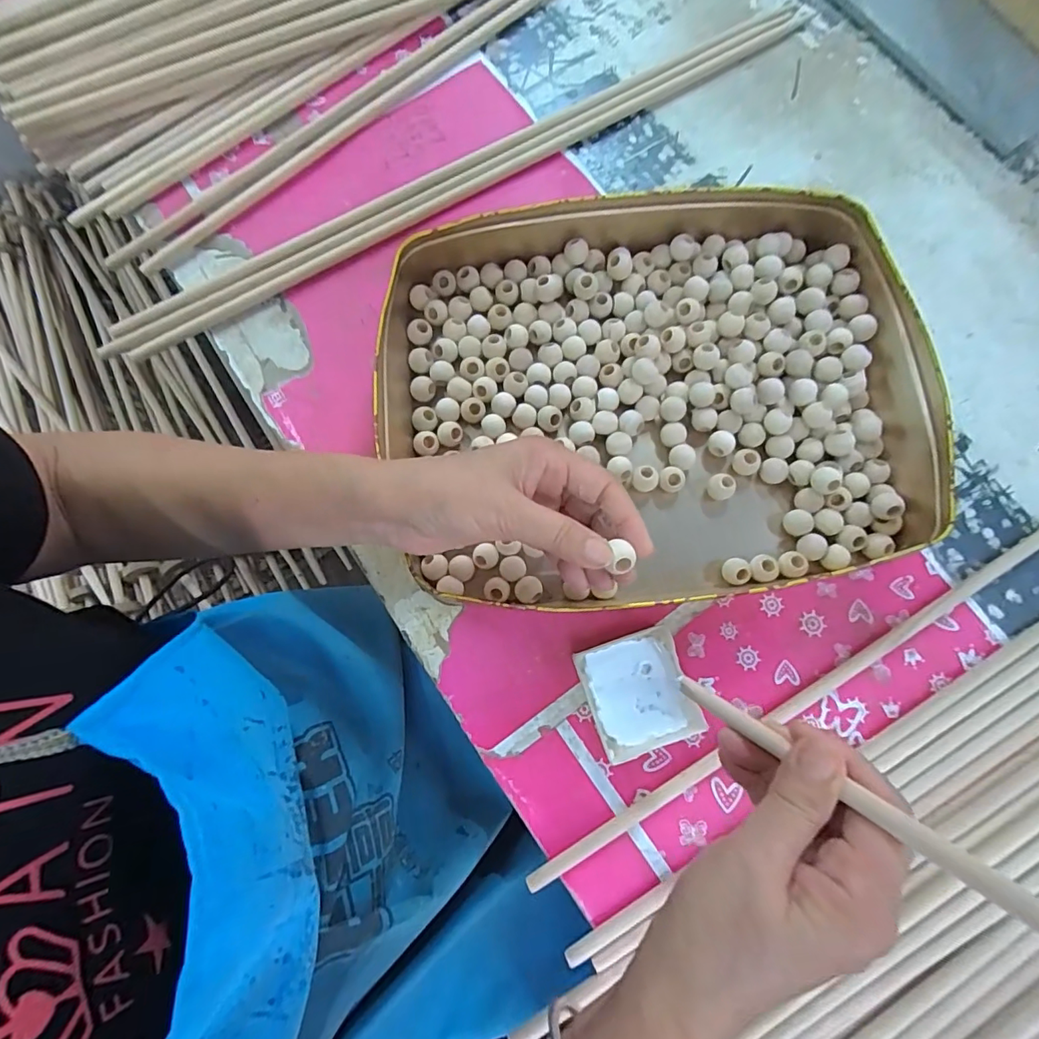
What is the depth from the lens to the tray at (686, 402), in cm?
36.2
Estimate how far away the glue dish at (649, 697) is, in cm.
35.1
